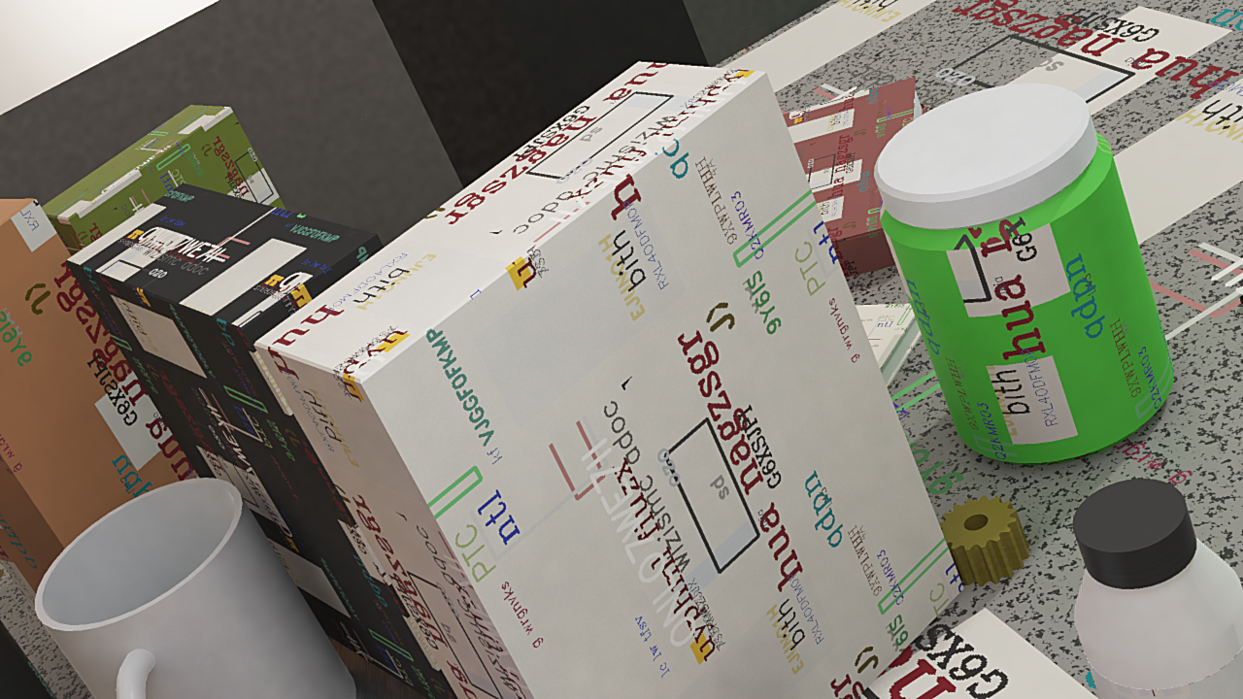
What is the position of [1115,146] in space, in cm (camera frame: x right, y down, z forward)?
(23.4, -9.6, 87.3)

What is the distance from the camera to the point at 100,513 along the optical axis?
80.5cm

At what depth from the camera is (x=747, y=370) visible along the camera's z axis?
0.569 metres

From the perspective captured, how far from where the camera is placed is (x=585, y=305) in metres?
0.525

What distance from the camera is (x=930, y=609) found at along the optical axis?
0.642 meters

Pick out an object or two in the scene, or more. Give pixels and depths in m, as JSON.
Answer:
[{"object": "bottle", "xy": [1155, 598], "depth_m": 0.485}, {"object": "gear", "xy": [985, 540], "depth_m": 0.643}]

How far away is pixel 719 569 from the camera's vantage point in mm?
576

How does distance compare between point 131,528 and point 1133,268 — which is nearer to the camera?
point 1133,268

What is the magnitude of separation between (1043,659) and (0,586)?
1.838ft

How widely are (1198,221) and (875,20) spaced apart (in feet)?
1.188

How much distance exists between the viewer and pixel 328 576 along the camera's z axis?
71.9 cm

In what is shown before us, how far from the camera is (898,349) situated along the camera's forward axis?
787mm

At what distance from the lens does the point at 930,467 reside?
719 mm

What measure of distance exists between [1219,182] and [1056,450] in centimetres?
20.0

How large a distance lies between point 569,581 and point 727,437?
0.069 meters

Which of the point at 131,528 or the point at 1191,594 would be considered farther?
the point at 131,528

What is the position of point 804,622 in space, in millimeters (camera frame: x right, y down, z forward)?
(60, 89, 604)

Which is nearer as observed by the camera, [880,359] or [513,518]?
[513,518]
